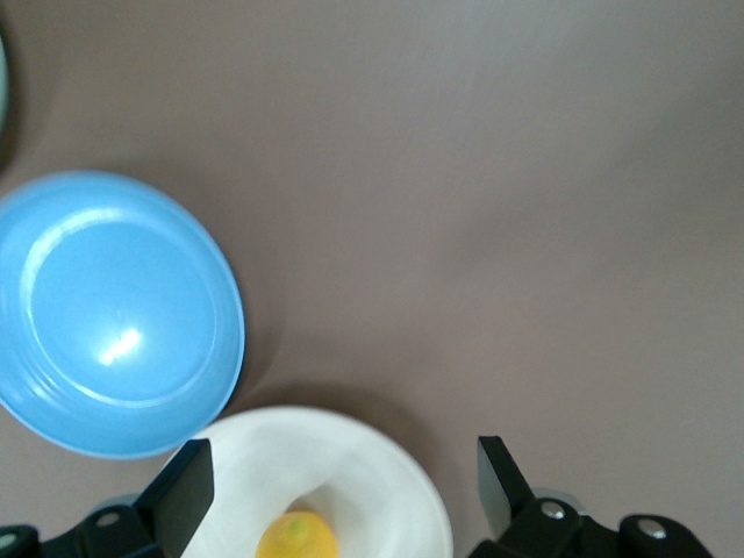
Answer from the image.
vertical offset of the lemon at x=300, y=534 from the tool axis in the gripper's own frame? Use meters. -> down by 0.128m
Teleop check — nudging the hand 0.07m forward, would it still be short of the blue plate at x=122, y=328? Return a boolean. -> true
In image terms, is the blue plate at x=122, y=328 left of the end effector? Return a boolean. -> true
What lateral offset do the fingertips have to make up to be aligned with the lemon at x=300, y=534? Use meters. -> left by 0.039m
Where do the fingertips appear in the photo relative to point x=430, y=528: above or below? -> above
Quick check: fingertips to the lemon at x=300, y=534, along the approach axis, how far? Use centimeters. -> 12.7cm
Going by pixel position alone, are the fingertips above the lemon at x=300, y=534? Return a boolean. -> true
